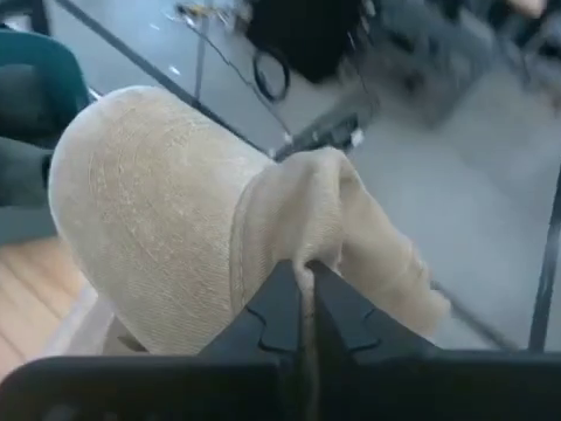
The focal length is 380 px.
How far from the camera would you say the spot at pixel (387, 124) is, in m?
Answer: around 2.449 m
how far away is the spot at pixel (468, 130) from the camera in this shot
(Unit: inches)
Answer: around 108.5 in
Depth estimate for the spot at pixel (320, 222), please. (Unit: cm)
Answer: around 11.2 cm
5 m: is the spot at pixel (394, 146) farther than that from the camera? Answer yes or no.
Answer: no
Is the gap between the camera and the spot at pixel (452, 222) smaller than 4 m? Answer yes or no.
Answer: yes
